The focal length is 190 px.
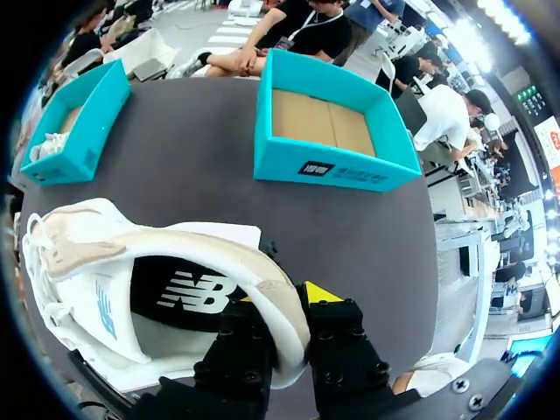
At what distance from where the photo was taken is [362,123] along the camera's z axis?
523 mm

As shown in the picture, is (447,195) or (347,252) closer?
(347,252)

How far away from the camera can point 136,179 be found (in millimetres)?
275

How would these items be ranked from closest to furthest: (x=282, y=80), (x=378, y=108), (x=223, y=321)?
(x=223, y=321)
(x=282, y=80)
(x=378, y=108)

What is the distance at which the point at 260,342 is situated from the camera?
65 mm

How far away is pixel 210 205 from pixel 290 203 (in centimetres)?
16.0

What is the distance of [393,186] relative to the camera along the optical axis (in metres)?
0.440

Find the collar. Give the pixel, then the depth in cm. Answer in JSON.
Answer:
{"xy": [263, 293], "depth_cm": 7.3}

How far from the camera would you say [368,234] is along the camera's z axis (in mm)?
433

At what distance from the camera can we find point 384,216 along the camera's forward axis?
1.532ft

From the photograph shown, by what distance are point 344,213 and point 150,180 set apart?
17.13 inches

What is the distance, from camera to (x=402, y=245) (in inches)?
18.58

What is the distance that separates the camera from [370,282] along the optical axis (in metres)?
0.406

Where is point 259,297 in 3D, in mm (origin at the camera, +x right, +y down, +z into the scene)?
(-14, 35, 73)

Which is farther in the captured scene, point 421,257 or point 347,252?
point 421,257

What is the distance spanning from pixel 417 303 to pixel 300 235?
0.480m

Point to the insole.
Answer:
(188, 293)

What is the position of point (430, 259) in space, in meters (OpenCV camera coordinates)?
(0.507, 0.162, 0.523)

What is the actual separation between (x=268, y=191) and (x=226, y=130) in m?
0.173
